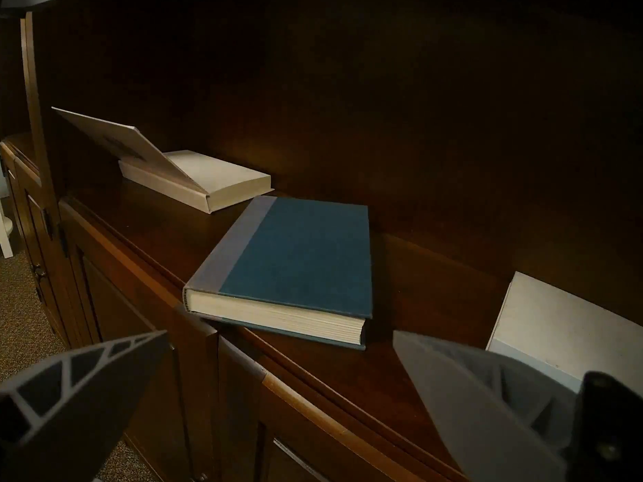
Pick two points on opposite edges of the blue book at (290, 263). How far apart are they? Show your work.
True size ≈ 16.0 cm
Opposite edges: (213, 250), (371, 278)
Apparent size = sqrt((371 - 213)^2 + (278 - 250)^2) = 160 px
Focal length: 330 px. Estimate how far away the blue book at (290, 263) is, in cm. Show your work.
Distance = focal length * true size / apparent size = 330 * 16.0 / 160 = 33.0 cm
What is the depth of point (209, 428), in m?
0.374
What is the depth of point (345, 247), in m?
0.369
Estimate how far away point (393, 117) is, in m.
0.426
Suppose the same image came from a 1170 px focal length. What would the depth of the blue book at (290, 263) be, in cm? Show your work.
Distance = focal length * true size / apparent size = 1170 * 16.0 / 160 = 117.0 cm
